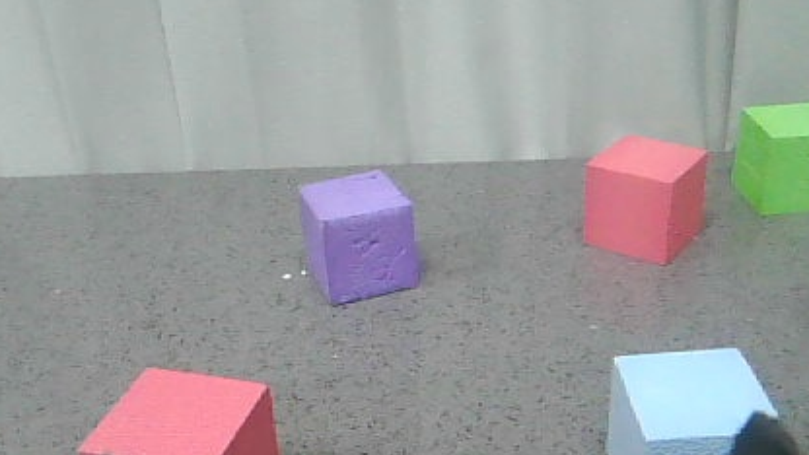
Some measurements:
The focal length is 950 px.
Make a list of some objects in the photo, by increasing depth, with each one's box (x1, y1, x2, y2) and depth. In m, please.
purple cube: [299, 171, 420, 305]; 0.578 m
red cube: [585, 136, 708, 264]; 0.611 m

